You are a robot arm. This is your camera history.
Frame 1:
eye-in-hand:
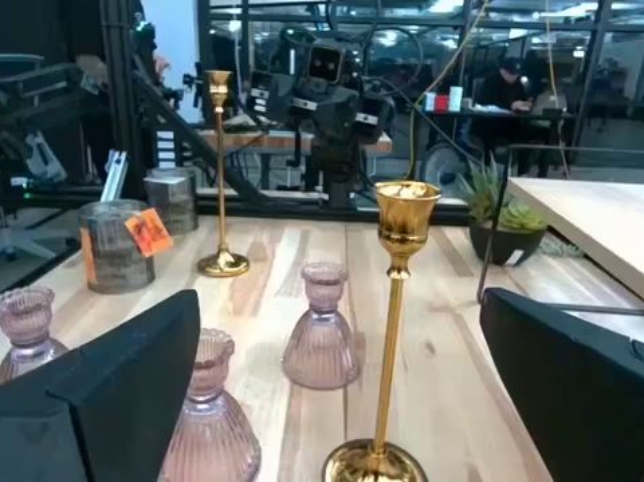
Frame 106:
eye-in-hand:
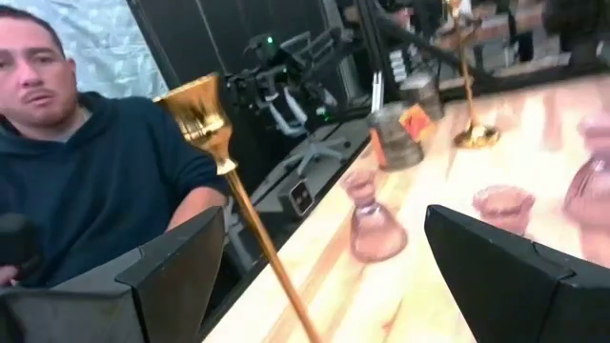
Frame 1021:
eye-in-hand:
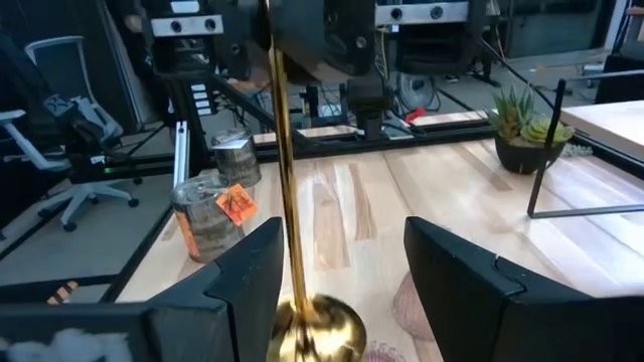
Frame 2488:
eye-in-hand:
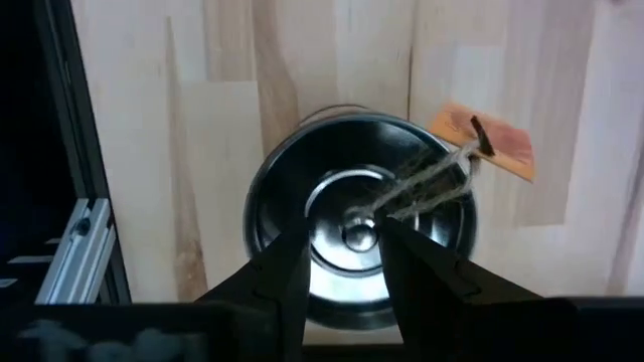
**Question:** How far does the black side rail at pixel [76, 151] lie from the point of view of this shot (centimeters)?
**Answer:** The black side rail at pixel [76, 151] appears at a camera distance of 18.4 cm.

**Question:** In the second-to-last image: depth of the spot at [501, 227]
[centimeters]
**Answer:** The distance from the camera to the spot at [501, 227] is 41.7 cm.

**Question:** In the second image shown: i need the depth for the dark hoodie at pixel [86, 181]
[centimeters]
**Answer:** The distance from the camera to the dark hoodie at pixel [86, 181] is 67.0 cm.

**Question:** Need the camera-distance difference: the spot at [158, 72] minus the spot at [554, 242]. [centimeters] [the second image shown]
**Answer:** The extra depth of the spot at [158, 72] over the spot at [554, 242] is 174.7 cm.

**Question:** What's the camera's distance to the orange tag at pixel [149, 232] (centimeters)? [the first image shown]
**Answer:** The distance from the camera to the orange tag at pixel [149, 232] is 48.3 cm.

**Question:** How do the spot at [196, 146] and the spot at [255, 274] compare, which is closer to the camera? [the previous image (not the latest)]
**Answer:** Between the spot at [196, 146] and the spot at [255, 274], the one more in the foreground is the spot at [255, 274].

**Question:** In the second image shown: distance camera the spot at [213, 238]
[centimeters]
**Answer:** The range from the camera to the spot at [213, 238] is 9.3 cm.

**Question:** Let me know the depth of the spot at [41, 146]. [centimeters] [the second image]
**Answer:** Looking through the camera, the spot at [41, 146] is about 65.9 cm away.

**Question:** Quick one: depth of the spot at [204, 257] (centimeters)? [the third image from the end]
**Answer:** In camera coordinates, the spot at [204, 257] has a depth of 8.7 cm.

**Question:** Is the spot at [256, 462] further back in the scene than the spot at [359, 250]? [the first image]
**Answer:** nope

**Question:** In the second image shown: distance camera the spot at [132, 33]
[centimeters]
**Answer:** The image puts the spot at [132, 33] at a depth of 190.9 cm.

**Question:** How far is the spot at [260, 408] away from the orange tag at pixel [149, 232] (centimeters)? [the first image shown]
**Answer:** The straight-line distance between the spot at [260, 408] and the orange tag at pixel [149, 232] is 25.2 cm.

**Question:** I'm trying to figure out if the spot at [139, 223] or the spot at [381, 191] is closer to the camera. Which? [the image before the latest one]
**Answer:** For the spot at [139, 223] versus the spot at [381, 191], closer to the camera is the spot at [381, 191].

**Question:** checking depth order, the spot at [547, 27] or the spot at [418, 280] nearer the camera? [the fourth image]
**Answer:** The spot at [547, 27] and the spot at [418, 280] differ in depth, and the closer of them is the spot at [418, 280].

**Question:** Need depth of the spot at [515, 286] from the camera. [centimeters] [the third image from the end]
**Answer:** The spot at [515, 286] lies at roughly 7.0 cm from the camera.

